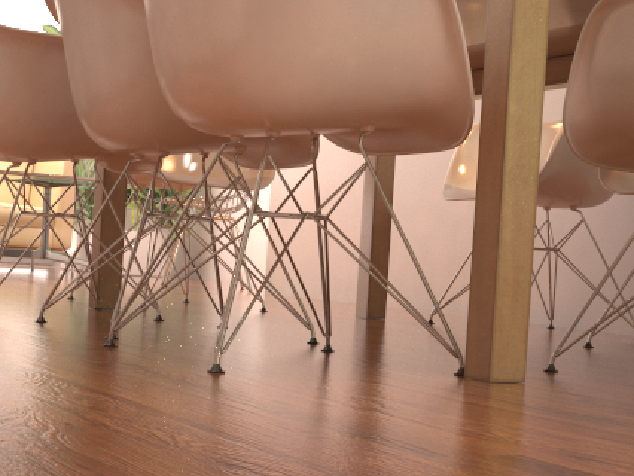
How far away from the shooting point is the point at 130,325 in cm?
325

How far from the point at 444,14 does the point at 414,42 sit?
69 millimetres

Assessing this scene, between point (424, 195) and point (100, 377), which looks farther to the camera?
point (424, 195)

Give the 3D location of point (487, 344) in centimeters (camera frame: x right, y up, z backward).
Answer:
(29, -18, -222)

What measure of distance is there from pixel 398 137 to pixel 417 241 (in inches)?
122

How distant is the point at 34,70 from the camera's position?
3.37 m

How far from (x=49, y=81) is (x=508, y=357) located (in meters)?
1.65

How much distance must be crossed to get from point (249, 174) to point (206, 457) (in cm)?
339

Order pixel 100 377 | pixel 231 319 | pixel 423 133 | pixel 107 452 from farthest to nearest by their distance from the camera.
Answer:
pixel 231 319, pixel 423 133, pixel 100 377, pixel 107 452

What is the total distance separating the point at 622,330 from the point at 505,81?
2.39 m

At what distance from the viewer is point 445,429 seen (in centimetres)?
154

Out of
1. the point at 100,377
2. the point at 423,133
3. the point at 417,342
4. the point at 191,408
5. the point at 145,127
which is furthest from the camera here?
the point at 417,342

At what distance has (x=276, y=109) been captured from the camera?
2.23 metres

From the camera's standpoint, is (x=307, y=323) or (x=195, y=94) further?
(x=307, y=323)

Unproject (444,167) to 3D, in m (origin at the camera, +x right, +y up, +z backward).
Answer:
(0.53, 0.29, -5.44)

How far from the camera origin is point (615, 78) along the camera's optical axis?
242 centimetres

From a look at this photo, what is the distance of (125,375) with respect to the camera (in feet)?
6.41

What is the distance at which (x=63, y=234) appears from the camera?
847 centimetres

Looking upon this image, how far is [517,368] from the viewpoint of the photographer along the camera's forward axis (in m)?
2.23

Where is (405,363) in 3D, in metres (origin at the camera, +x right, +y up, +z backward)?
(0.17, -0.24, -2.53)

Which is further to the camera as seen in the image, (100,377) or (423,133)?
(423,133)

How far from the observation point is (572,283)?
15.4 ft

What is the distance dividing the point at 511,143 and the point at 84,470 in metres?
1.28
